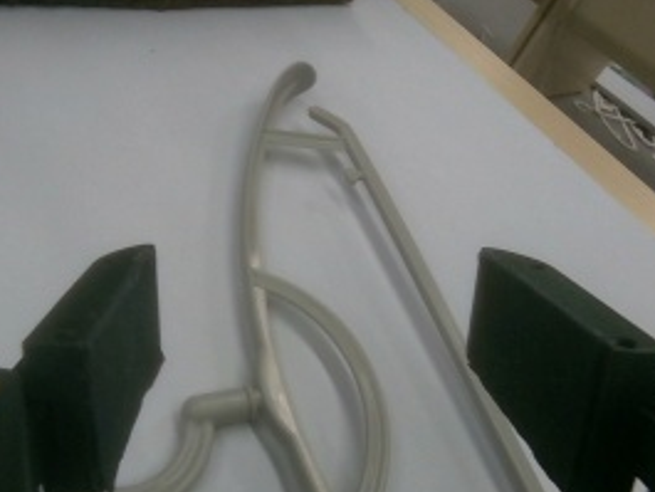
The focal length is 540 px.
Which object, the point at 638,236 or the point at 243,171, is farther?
the point at 638,236

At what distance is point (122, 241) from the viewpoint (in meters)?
0.246

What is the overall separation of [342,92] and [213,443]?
0.890ft

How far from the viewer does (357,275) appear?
0.925 feet

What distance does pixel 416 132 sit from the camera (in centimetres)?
38.8

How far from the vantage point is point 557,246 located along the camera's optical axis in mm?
356

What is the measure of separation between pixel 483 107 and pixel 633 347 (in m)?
0.398

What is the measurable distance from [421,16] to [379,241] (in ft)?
1.102

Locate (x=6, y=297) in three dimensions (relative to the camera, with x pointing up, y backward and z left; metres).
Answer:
(-0.021, -0.208, 0.133)

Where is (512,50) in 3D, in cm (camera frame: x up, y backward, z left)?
(62.8, -179.8, -58.7)

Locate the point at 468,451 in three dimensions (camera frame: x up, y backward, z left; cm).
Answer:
(-8.8, -23.8, -5.9)

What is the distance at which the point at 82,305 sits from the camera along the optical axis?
0.074 metres

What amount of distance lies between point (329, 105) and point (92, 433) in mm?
335

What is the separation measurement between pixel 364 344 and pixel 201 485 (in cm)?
9.9

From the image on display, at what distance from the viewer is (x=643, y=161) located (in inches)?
78.59

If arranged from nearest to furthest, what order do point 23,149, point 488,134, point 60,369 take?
point 60,369, point 23,149, point 488,134

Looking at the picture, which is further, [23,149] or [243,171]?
[243,171]

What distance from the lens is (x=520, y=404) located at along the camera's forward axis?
0.091m

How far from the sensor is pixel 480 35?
2203 mm

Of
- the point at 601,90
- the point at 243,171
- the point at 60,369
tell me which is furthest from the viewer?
the point at 601,90

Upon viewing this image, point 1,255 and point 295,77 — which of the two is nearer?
point 1,255

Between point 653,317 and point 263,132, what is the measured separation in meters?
0.255

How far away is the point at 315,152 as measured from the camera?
33.7 cm
